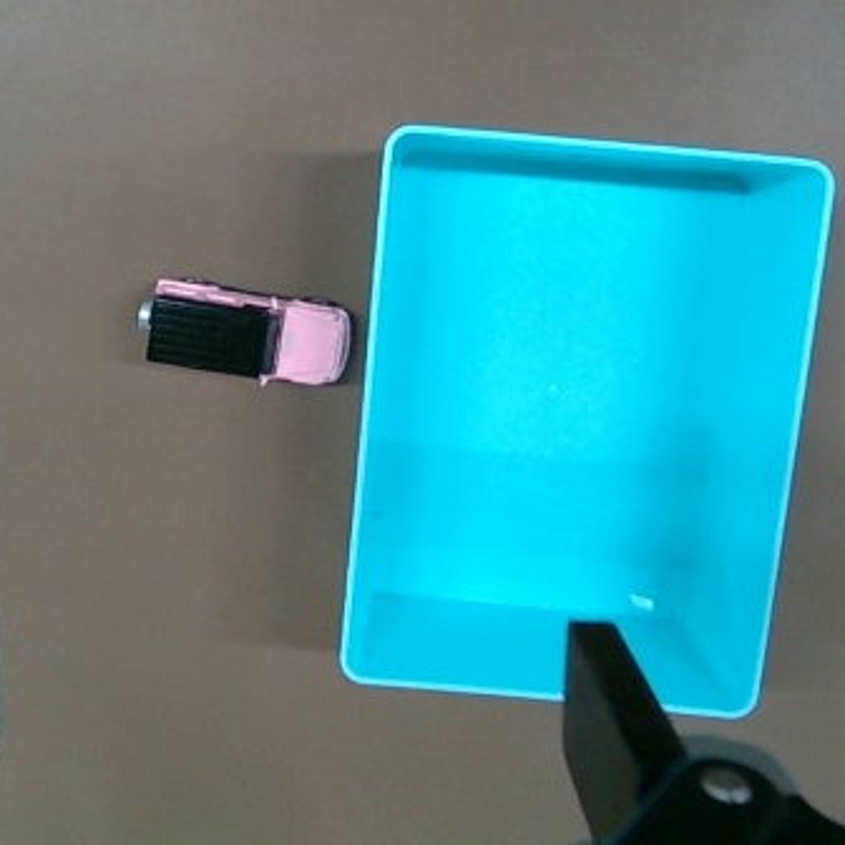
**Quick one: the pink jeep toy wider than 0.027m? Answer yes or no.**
yes

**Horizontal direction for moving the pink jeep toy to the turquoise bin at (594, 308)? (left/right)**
right

